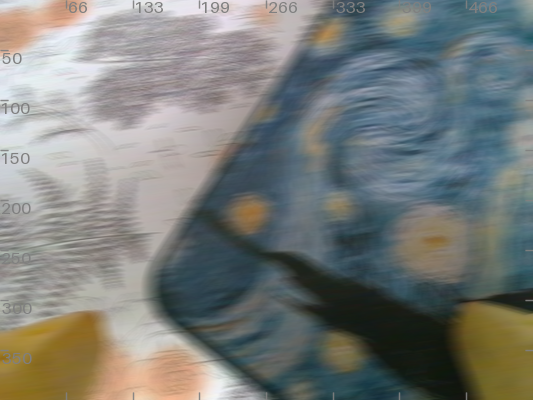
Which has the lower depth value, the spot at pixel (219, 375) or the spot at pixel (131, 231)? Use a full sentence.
In this photo, of the spot at pixel (219, 375) and the spot at pixel (131, 231), the one closer to the camera is the spot at pixel (219, 375).
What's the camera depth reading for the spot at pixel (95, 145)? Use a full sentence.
The z-distance from the camera to the spot at pixel (95, 145) is 214 millimetres.
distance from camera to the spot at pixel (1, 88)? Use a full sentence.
From where the picture was taken, the spot at pixel (1, 88) is about 236 millimetres away.
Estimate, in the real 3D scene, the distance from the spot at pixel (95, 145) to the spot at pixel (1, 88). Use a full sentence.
In the real scene, the spot at pixel (95, 145) and the spot at pixel (1, 88) are separated by 87 millimetres, point to point.
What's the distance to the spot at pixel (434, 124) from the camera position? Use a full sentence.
The camera depth at the spot at pixel (434, 124) is 136 millimetres.
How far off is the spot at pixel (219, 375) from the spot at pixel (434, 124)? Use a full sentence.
Taking depth into account, the spot at pixel (434, 124) and the spot at pixel (219, 375) are 148 millimetres apart.
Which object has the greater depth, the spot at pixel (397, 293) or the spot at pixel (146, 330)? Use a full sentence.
Of the spot at pixel (397, 293) and the spot at pixel (146, 330), the camera is farther from the spot at pixel (146, 330).
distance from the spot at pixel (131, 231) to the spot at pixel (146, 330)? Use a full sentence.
Between the spot at pixel (131, 231) and the spot at pixel (146, 330), the distance is 53 millimetres.
